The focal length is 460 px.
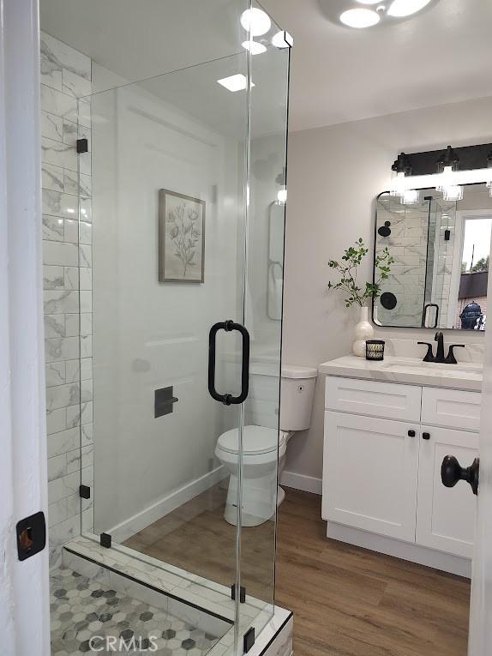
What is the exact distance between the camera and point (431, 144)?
2643mm

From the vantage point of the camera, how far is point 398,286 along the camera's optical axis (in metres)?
2.77

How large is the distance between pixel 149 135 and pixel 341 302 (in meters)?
1.64

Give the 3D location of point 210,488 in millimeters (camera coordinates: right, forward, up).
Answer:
(-130, 1666, -585)

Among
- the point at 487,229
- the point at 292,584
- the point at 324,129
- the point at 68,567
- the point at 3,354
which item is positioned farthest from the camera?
the point at 324,129

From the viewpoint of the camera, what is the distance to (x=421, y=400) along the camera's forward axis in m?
2.23

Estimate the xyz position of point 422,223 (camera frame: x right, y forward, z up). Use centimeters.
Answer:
(104, 268, 61)

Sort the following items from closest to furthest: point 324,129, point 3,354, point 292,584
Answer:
point 3,354 < point 292,584 < point 324,129

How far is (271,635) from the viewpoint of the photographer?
1592mm

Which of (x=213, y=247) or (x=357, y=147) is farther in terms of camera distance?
(x=357, y=147)

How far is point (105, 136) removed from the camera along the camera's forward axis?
1.85 m

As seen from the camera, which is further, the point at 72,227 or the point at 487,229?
the point at 487,229

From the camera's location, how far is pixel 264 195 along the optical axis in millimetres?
1630

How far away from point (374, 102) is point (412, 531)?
2311 millimetres

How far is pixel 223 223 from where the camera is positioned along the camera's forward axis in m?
1.64

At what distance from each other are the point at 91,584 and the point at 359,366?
1562 mm

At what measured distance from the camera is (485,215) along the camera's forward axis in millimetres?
2518

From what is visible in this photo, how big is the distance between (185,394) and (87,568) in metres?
0.73

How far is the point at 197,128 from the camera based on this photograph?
171 centimetres

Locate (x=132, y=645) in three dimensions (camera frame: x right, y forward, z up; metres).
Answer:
(-0.36, 1.47, -1.02)

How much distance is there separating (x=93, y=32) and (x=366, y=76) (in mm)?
1337

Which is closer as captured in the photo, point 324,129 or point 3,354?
point 3,354

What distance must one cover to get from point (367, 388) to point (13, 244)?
209 centimetres
